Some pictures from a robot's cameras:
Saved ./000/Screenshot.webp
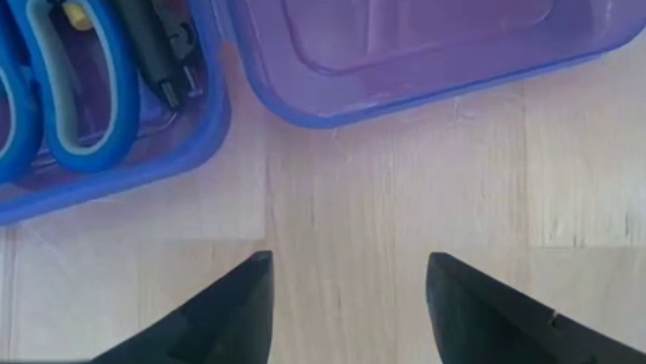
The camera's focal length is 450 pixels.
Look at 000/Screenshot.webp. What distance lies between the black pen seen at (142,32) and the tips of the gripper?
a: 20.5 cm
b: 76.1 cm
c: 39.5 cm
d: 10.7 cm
d

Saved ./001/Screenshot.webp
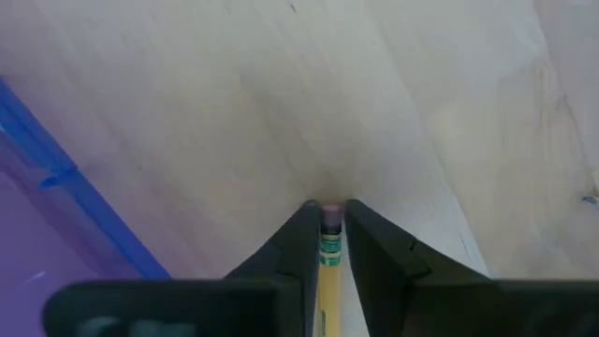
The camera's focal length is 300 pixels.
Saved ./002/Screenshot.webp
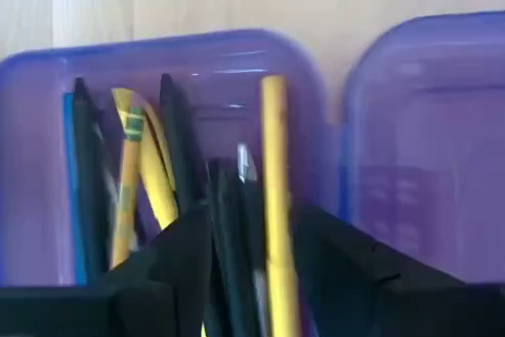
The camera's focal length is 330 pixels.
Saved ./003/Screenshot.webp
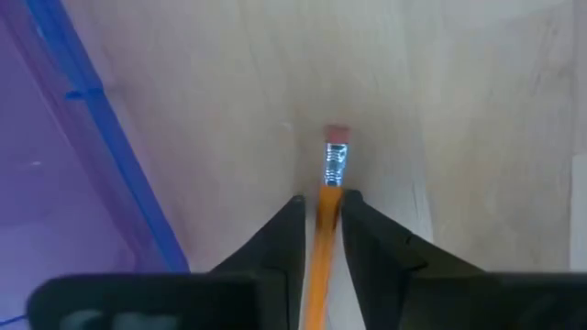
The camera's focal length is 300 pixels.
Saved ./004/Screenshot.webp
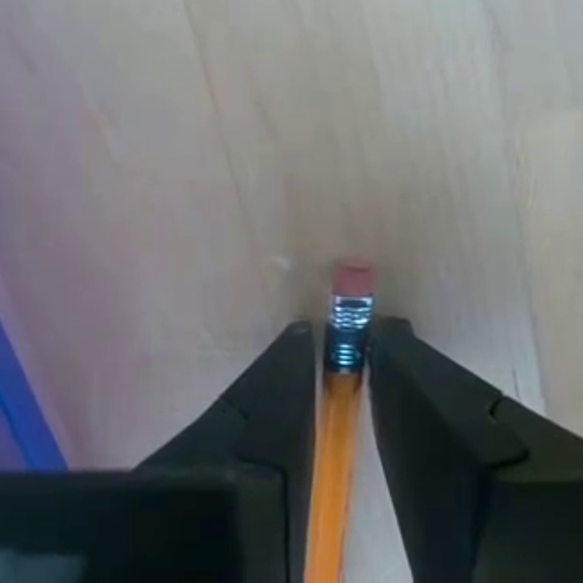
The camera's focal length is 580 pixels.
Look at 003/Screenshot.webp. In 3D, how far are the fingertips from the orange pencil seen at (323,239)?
1.2 cm.

